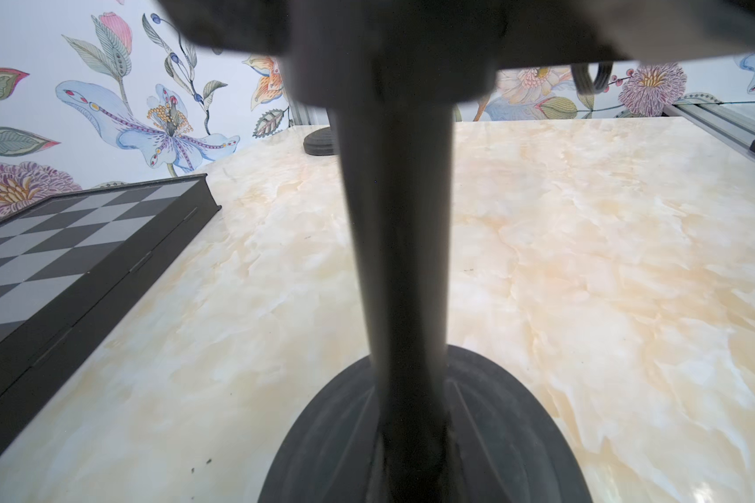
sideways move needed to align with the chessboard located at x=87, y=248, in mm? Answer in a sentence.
Centering the tool tip on the chessboard located at x=87, y=248 calls for a sideways translation of 233 millimetres left.
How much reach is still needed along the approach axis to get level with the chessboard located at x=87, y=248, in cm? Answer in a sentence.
The approach depth from the fingertips to the chessboard located at x=87, y=248 is about 12 centimetres.
